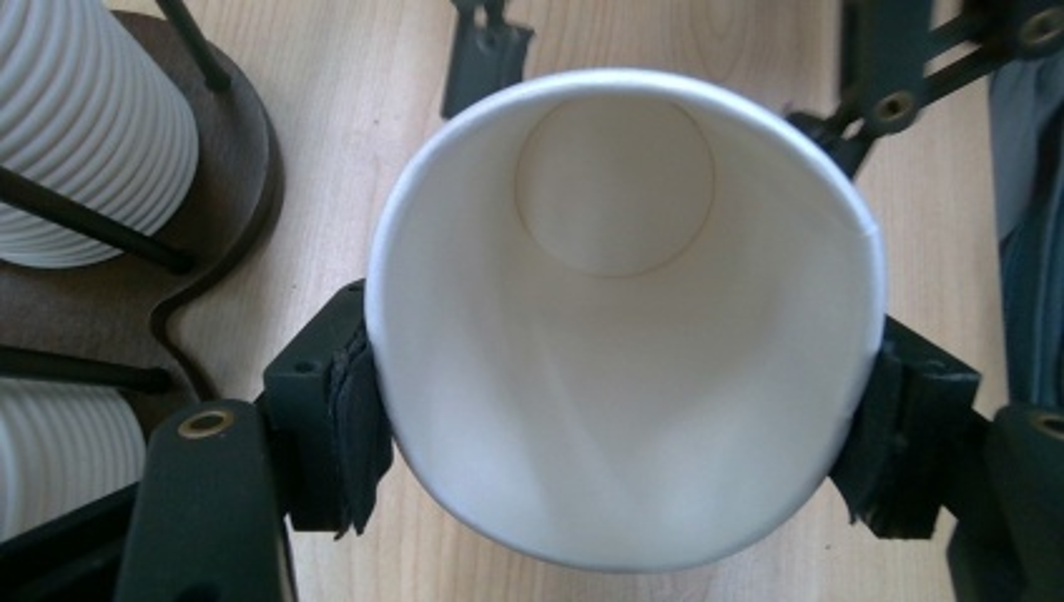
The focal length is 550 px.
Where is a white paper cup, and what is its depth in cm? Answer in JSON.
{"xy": [626, 277], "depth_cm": 12.9}
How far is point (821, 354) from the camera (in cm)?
7.5
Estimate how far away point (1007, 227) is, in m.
0.235
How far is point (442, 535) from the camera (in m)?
0.175
